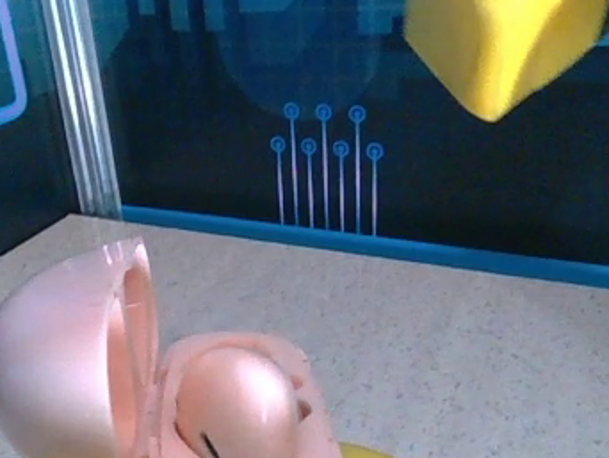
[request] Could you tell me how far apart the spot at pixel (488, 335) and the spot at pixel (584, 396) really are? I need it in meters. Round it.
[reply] 0.09
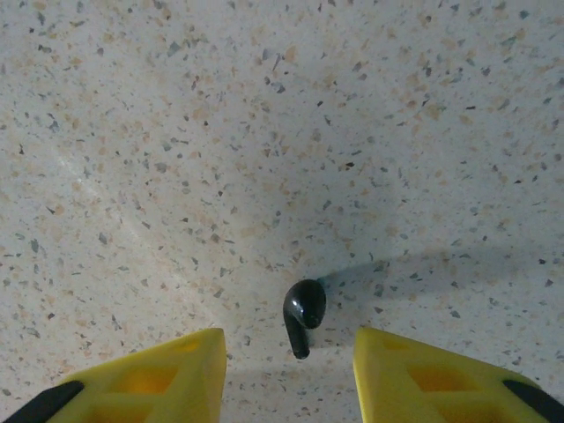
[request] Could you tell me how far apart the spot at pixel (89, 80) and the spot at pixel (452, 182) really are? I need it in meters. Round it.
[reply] 0.12
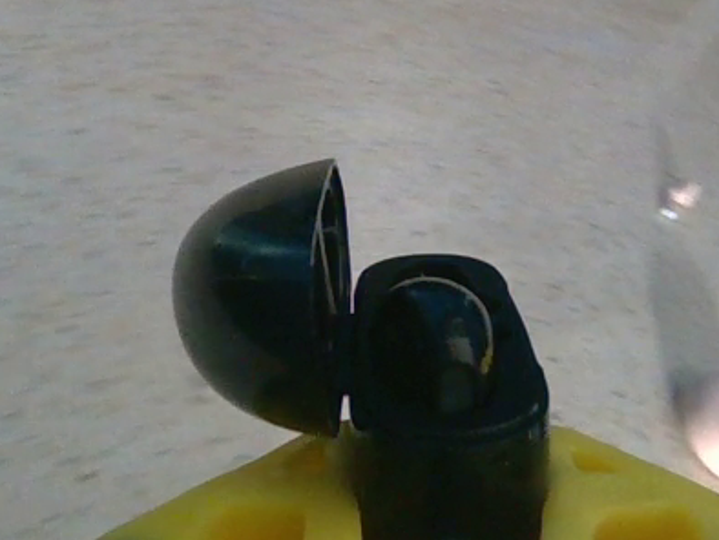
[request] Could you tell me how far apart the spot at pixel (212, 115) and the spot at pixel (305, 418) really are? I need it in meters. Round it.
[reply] 0.25
